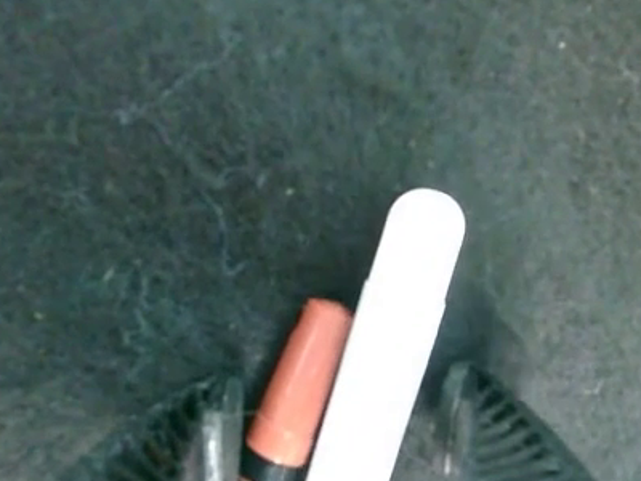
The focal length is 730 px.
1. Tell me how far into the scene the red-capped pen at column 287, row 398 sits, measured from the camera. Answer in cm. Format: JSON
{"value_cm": 12.5}
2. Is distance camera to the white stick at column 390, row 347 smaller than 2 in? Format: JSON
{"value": false}
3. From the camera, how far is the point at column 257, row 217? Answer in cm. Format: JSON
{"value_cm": 13.0}
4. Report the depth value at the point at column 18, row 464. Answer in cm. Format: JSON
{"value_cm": 12.8}
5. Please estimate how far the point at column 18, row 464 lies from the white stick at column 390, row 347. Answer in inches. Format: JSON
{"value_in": 2.8}
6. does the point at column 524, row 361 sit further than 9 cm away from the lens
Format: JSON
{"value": true}
